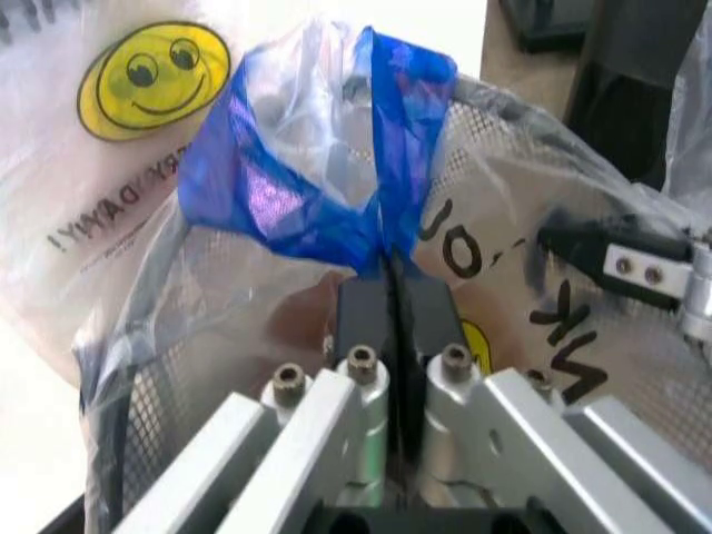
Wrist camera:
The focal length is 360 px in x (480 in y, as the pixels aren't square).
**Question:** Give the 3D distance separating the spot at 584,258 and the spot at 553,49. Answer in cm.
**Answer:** I get 100 centimeters.

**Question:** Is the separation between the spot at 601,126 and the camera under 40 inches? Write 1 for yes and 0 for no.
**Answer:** 1

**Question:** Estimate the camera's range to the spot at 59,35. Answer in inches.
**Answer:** It's 10 inches away.

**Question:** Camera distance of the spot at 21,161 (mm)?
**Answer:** That's 257 millimeters.

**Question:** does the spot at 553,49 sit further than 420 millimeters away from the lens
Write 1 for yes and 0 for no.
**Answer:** 1

